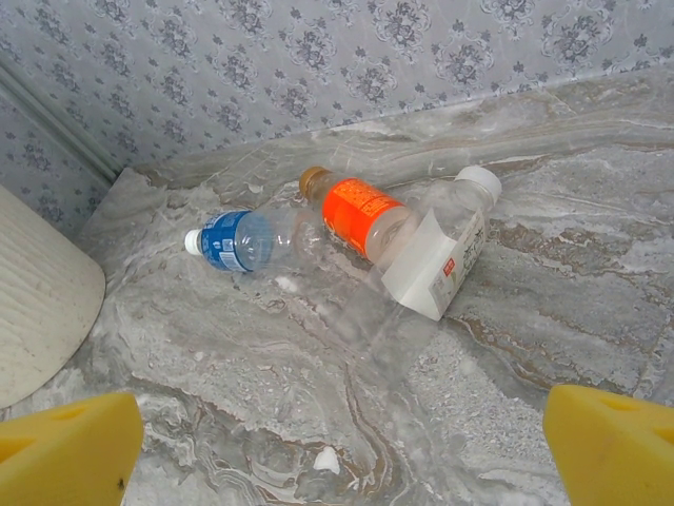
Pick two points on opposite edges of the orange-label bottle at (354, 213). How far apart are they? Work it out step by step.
Real span ~ 5.3 cm
Opposite edges: (339, 235), (372, 188)
Span in the image = sqrt((372 - 339)**2 + (235 - 188)**2) = 57 px
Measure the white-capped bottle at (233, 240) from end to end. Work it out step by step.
Real span ~ 16.1 cm
Opposite edges: (184, 243), (325, 237)
Span in the image = sqrt((325 - 184)**2 + (243 - 237)**2) = 141 px
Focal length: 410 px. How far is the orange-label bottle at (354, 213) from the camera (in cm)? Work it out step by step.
Distance = focal length * real span / span in the image = 410 * 5.3 / 57 = 38.1 cm
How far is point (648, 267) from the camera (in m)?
0.302
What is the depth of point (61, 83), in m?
0.643
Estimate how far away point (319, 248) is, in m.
0.439
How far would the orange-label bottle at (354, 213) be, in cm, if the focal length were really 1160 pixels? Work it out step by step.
Distance = focal length * real span / span in the image = 1160 * 5.3 / 57 = 107.9 cm
